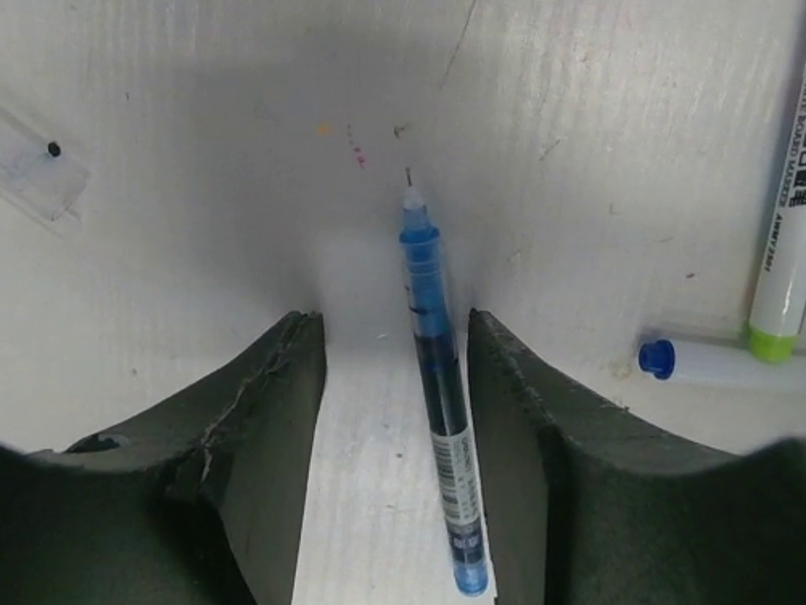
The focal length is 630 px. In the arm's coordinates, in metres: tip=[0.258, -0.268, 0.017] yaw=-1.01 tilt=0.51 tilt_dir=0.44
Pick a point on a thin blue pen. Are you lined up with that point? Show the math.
Thin blue pen: pixel (420, 238)
Spot straight below the gripper: (391, 320)
Error right in the image ≈ 0.007 m
Error up in the image ≈ 0.023 m
Image right, in the arm's axes = (cos(yaw), sin(yaw)) = (cos(-1.01), sin(-1.01)) = (0.532, -0.847)
Image up, in the arm's axes = (-sin(yaw), cos(yaw)) = (0.847, 0.532)
Move = error right × image right + error up × image up = 0.007 × (0.532, -0.847) + 0.023 × (0.847, 0.532) = (0.023, 0.006) m
New position = tip + move = (0.258, -0.268) + (0.023, 0.006) = (0.281, -0.262) m
Distance to move = √(0.023² + 0.006²) = 0.024 m
Lined up (within 0.02 m)? 0.024 ≥ 0.02, so no
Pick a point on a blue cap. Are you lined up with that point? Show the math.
Blue cap: pixel (657, 356)
Spot straight below the gripper: (391, 320)
Error right in the image ≈ 0.063 m
Error up in the image ≈ -0.007 m
Image right, in the arm's axes = (cos(yaw), sin(yaw)) = (cos(-1.01), sin(-1.01)) = (0.532, -0.847)
Image up, in the arm's axes = (-sin(yaw), cos(yaw)) = (0.847, 0.532)
Move = error right × image right + error up × image up = 0.063 × (0.532, -0.847) + (-0.007) × (0.847, 0.532) = (0.028, -0.057) m
New position = tip + move = (0.258, -0.268) + (0.028, -0.057) = (0.286, -0.325) m
Distance to move = √(0.028² + (-0.057)²) = 0.064 m
Lined up (within 0.02 m)? 0.064 ≥ 0.02, so no
